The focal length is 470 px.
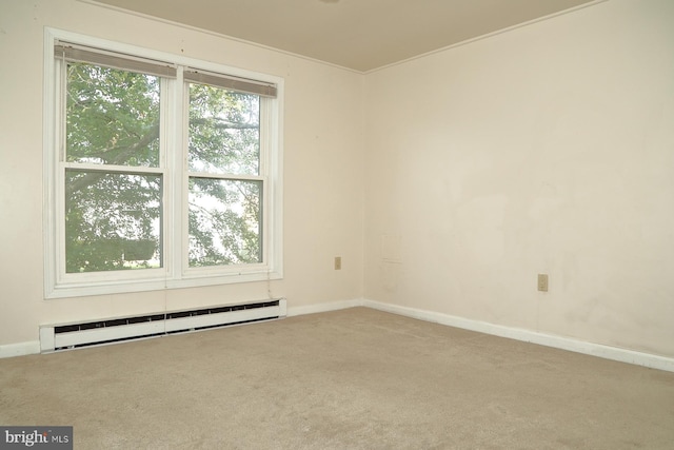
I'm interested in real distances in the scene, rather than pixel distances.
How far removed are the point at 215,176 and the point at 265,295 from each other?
1.13 m

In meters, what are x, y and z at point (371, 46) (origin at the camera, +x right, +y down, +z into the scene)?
(0.30, -1.55, 4.11)

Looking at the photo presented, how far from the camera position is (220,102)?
400 centimetres

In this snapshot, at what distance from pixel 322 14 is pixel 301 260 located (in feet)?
6.98

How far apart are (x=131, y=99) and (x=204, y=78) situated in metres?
0.60

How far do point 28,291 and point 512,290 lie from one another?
341cm

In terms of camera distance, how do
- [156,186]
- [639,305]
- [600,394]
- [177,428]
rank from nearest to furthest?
[177,428] → [600,394] → [639,305] → [156,186]

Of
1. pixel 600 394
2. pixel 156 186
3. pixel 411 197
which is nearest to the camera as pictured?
pixel 600 394

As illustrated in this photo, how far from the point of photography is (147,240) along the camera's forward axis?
3.62m

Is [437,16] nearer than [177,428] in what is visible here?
No

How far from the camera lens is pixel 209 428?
201cm

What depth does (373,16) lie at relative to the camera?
3.45 m

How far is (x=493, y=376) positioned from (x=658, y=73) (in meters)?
2.12

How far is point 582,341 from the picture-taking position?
3.23 meters

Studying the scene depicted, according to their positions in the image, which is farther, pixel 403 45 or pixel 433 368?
pixel 403 45

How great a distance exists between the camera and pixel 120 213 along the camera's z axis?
348 centimetres

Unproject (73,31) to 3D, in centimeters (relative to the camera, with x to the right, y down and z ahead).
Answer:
(-180, -132, 322)

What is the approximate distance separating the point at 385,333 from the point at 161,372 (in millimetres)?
1717

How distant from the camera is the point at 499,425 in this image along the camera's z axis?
6.77 feet

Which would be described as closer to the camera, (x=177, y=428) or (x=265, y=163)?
(x=177, y=428)

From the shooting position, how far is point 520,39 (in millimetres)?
3586

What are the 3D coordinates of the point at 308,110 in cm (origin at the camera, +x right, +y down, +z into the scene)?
(-27, -109, 448)

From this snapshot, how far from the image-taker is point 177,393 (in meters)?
2.40
